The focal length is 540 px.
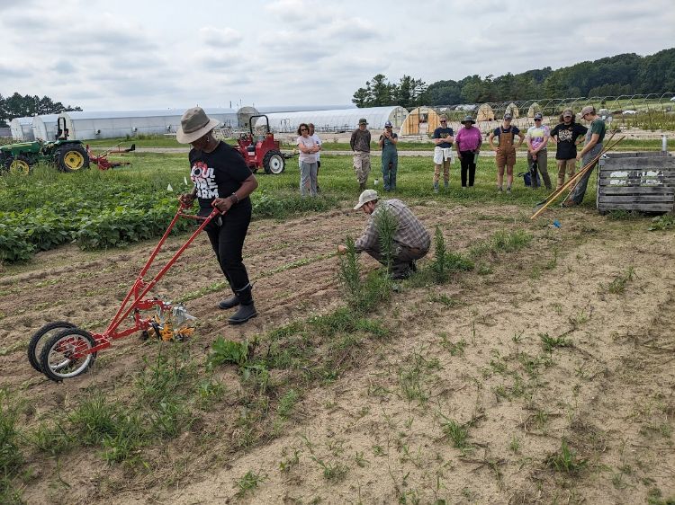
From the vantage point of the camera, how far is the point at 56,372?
14.1 feet

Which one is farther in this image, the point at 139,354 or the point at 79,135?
the point at 79,135

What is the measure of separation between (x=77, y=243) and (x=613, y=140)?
19.3 metres

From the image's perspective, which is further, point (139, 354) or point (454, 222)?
point (454, 222)

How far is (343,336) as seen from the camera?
491cm

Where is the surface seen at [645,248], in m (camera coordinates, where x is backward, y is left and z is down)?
(-7.30, -4.15, -0.05)

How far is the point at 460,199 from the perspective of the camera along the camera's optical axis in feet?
37.1

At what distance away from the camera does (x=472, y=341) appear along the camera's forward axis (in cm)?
474

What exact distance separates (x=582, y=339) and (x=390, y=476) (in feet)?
7.95

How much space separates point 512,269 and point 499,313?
4.86ft

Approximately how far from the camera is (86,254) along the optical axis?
27.1 feet

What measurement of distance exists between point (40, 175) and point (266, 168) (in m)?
6.58

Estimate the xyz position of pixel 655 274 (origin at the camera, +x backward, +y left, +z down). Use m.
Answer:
(-6.24, -3.66, 0.25)

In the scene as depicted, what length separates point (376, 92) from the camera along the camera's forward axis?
51969mm

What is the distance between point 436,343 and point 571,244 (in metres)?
3.84

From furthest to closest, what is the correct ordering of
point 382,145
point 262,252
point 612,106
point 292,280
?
point 612,106
point 382,145
point 262,252
point 292,280

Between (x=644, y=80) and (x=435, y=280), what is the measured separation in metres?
82.5

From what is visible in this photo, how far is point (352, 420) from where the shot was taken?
12.2 ft

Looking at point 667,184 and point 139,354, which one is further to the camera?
point 667,184

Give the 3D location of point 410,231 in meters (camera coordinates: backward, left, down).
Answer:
(-6.04, -0.82, -0.24)

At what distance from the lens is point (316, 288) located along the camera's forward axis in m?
6.15

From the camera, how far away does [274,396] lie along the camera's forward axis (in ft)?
13.3

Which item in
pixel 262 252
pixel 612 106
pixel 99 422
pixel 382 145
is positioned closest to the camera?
pixel 99 422
